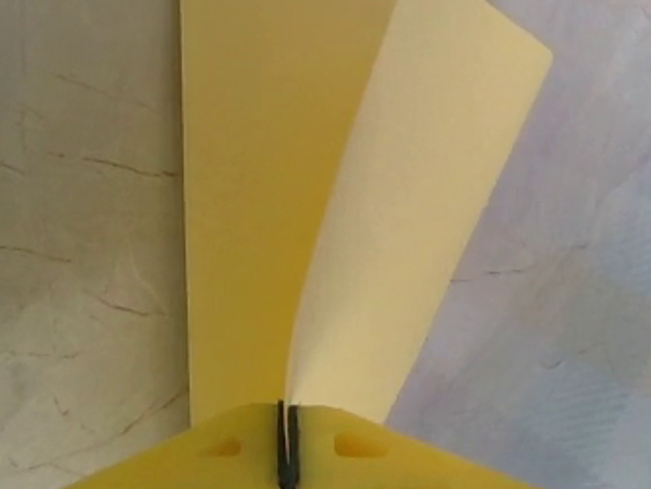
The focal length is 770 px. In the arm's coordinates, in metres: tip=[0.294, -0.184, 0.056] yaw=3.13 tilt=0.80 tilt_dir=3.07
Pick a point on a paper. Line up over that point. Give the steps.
Paper: at (356, 110)
Going straight down, the gripper lands at: (103, 304)
Error right in the image ~ 0.055 m
Error up in the image ~ 0.015 m
Image right, in the arm's axes = (cos(yaw), sin(yaw)) = (cos(3.13), sin(3.13)) = (-1.000, 0.012)
Image up, in the arm's axes = (-sin(yaw), cos(yaw)) = (-0.012, -1.000)
Move = error right * image right + error up * image up = 0.055 * (-1.000, 0.012) + 0.015 * (-0.012, -1.000) = (-0.055, -0.014) m
Target = tip + move = (0.294, -0.184) + (-0.055, -0.014) = (0.239, -0.198) m
Distance to move = sqrt((-0.055)**2 + (-0.014)**2) = 0.057 m
Lined up already (within 0.02 m)? 0.057 >= 0.02, so no
